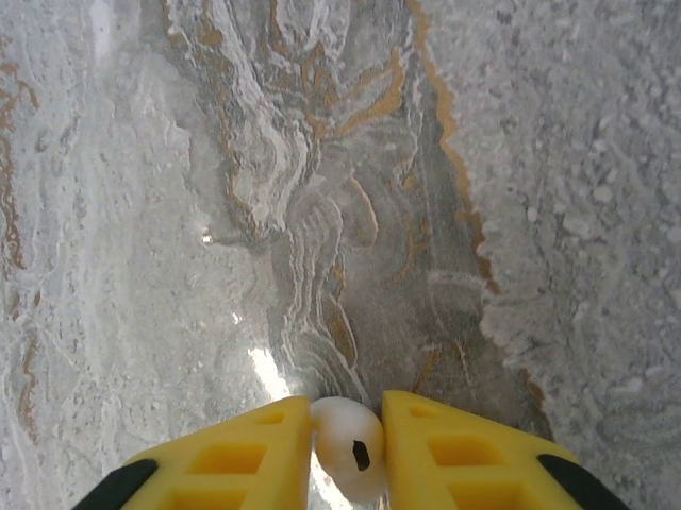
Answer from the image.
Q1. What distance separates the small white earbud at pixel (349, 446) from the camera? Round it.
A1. About 8 cm.

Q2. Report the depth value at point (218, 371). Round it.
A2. About 11 cm.

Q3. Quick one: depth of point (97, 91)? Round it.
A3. About 12 cm.

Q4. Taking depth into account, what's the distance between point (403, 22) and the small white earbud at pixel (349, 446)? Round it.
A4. About 9 cm.

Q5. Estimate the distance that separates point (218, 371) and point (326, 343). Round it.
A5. About 3 cm.

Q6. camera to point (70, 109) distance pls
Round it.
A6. About 12 cm.

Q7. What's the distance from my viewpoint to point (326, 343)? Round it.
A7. About 10 cm.

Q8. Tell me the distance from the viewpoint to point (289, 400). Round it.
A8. About 9 cm.

